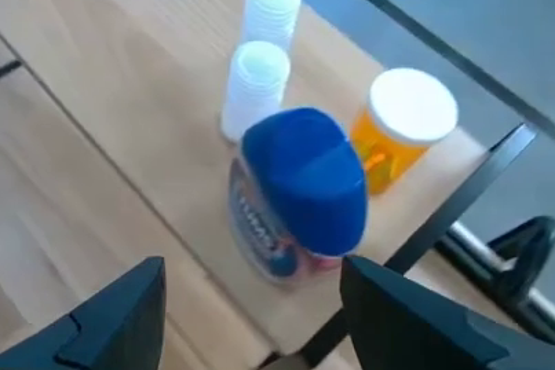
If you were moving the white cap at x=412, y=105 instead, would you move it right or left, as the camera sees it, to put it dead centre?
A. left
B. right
A
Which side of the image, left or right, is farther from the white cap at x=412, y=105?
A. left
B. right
A
